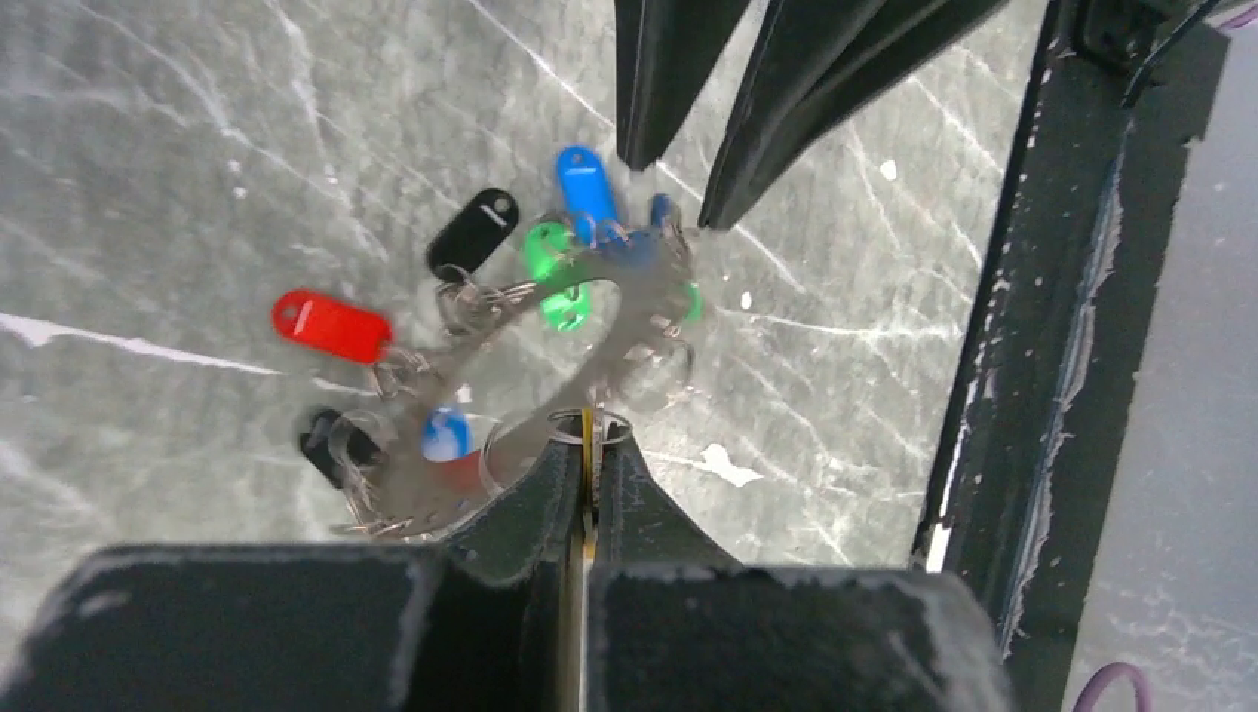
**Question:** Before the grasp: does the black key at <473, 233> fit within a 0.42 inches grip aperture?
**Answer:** nope

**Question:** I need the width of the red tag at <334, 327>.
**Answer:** Somewhere near 0.8 inches.

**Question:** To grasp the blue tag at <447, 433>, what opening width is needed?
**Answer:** It measures about 0.8 inches.

